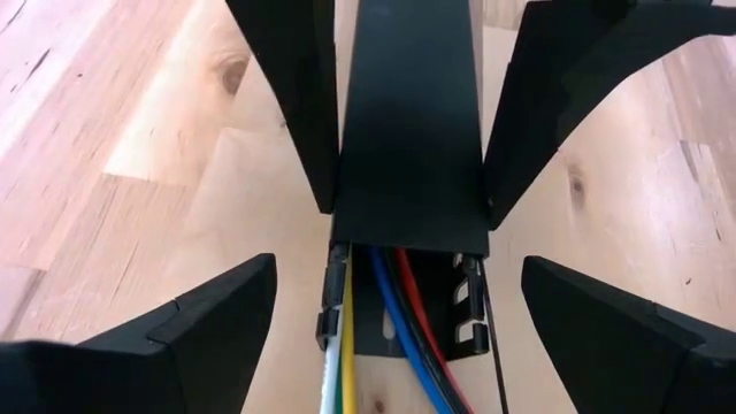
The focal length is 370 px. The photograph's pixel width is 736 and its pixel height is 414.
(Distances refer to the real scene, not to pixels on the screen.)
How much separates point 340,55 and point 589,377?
0.193m

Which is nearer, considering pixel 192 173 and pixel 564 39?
pixel 564 39

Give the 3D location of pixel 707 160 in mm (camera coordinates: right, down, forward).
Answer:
(188, -28, 206)

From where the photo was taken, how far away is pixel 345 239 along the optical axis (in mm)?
109

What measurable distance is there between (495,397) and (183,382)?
121 mm

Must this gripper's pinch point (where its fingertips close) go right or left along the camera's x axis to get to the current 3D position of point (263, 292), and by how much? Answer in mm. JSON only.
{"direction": "left", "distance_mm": 37}

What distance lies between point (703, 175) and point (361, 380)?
0.212 metres

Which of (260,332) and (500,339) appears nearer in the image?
(260,332)

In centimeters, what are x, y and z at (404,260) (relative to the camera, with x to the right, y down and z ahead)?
(1.3, 1.9, 14.1)

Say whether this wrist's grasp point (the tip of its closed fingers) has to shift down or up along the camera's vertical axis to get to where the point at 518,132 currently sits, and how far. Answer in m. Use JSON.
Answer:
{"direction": "up", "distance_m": 0.039}

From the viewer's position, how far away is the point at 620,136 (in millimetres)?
208

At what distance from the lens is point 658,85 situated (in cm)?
22.9

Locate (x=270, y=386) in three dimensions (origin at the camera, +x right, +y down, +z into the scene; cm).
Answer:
(-3.7, 6.5, 13.6)

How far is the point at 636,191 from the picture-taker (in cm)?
19.2

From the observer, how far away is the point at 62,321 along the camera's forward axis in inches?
5.45

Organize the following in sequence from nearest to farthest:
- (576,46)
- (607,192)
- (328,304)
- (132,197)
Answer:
1. (576,46)
2. (328,304)
3. (132,197)
4. (607,192)

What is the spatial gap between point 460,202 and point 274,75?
0.066m

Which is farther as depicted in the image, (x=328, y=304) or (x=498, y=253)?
(x=498, y=253)

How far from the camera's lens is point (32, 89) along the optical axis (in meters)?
0.181

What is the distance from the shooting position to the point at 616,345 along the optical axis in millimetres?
72

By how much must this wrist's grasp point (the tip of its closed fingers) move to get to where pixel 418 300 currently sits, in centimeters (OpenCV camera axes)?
(0.7, 1.4, 2.8)

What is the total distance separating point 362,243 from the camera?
10.9 centimetres

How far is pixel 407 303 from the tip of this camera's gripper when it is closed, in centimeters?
3.1

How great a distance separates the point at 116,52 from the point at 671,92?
1.059ft

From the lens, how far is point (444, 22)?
0.151 metres

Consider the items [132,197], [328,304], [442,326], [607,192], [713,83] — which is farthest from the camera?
[713,83]

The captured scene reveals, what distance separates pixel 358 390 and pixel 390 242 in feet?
0.216
